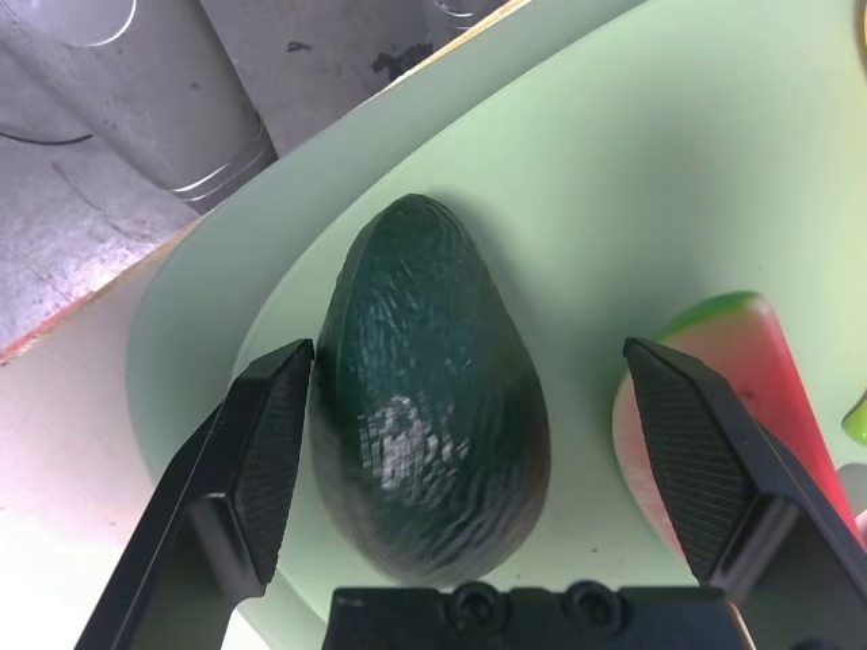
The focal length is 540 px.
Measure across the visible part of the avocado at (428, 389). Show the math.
True size ≈ 5.3 cm
Opposite edges: (310, 407), (537, 374)
Size in the image = √((537 - 310)² + (407 - 374)²) = 229 px
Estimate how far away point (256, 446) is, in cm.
9.0
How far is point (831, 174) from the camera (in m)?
0.187
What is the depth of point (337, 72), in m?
0.856
